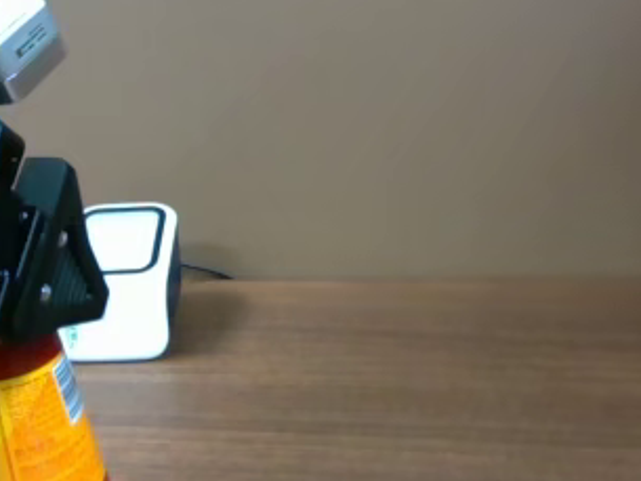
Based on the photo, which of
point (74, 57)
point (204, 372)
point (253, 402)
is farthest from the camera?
point (74, 57)

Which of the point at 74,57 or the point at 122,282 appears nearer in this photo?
the point at 122,282

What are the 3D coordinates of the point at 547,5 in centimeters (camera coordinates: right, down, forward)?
(17.7, -18.3, 55.1)

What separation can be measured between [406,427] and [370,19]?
325mm

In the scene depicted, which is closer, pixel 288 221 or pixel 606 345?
pixel 606 345

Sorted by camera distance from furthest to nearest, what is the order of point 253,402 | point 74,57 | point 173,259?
point 74,57 → point 173,259 → point 253,402

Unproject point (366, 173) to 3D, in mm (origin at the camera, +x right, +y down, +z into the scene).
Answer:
(40, -58, 609)

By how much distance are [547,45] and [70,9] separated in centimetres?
39.0

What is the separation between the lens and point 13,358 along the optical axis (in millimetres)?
266

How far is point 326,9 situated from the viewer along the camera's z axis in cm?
56.0

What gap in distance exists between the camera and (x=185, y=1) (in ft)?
1.850

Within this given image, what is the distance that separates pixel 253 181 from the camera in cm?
61.7

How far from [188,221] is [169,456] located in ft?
0.907

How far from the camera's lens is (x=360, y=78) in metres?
0.579

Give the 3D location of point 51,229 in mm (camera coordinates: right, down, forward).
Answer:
(-93, -3, 234)

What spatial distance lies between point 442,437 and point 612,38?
35.1 centimetres

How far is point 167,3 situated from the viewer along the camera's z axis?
565mm

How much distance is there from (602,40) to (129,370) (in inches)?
17.71

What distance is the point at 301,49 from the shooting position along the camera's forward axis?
0.573 metres

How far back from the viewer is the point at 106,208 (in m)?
0.569

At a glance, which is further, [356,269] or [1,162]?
[356,269]

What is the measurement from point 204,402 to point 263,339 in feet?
0.307

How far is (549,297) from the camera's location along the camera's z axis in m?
0.595
